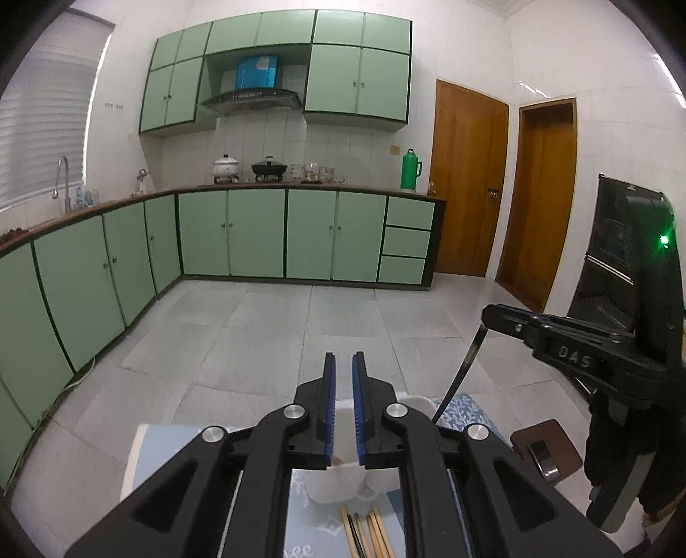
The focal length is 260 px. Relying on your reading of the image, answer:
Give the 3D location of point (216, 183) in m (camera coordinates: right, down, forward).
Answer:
(-1.063, -0.912, 1.899)

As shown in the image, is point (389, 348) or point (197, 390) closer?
point (197, 390)

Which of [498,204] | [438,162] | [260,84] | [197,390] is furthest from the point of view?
[498,204]

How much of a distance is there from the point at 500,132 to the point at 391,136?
1.262 metres

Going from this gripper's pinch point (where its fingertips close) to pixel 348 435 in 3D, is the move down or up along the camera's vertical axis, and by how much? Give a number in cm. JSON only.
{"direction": "down", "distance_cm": 11.2}

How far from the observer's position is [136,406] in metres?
0.804

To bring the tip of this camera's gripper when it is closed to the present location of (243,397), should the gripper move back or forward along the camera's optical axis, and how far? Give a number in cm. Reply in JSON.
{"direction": "forward", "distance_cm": 87.9}

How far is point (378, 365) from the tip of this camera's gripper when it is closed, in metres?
1.222

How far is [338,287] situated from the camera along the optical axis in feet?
6.926

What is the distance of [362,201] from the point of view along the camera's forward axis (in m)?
1.842

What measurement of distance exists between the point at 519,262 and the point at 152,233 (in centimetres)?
338.4

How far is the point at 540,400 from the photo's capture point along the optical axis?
3.368ft

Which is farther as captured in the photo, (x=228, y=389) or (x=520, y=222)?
(x=520, y=222)

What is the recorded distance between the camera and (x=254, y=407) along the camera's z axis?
38.38 inches

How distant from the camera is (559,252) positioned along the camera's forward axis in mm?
1708

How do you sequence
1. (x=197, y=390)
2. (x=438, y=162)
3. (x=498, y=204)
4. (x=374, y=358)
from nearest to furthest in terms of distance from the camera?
(x=197, y=390), (x=374, y=358), (x=438, y=162), (x=498, y=204)

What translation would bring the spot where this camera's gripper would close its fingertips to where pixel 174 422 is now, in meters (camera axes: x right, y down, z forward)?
(-0.677, 0.490, 0.673)

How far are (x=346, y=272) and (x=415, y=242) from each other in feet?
1.956

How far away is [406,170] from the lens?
1.830 meters

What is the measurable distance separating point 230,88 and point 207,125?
17.95 inches

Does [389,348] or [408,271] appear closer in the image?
[389,348]

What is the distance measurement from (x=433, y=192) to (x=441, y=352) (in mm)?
1287

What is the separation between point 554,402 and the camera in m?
0.989

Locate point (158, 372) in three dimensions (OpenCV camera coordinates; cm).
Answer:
(-91.4, 40.0, 102.4)

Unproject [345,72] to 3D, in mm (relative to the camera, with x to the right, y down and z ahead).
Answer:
(21, -1662, 1479)

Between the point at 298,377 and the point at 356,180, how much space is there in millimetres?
1840

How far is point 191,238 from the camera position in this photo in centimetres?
189.1
